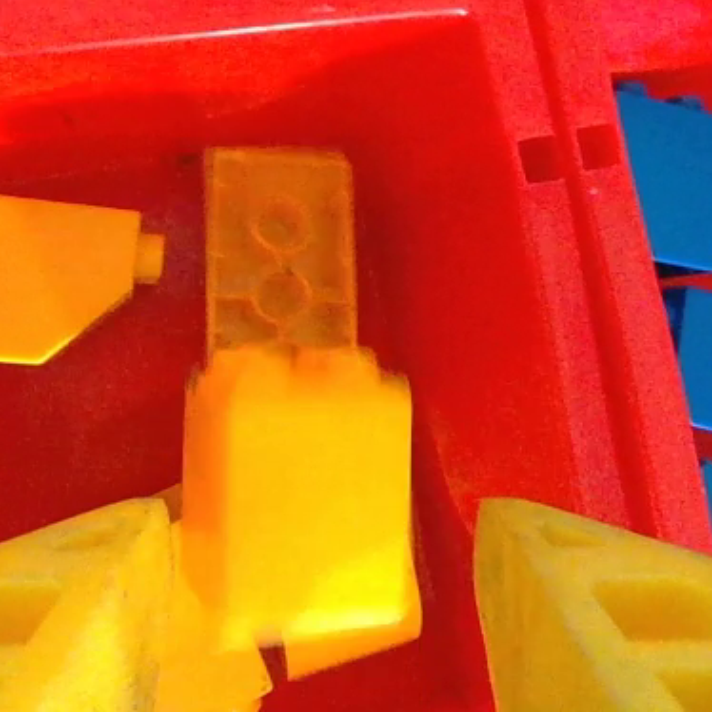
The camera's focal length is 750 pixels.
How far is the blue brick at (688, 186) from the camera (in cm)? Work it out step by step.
True size ≈ 4.0 cm
Endpoints: (671, 105), (706, 270)
Apparent size = √((706 − 671)² + (270 − 105)²) = 169 px
Depth = focal length × true size / apparent size = 750 × 4.0 / 169 = 17.8 cm
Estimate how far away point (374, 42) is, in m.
0.122
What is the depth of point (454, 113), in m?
0.129
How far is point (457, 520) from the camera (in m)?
0.159
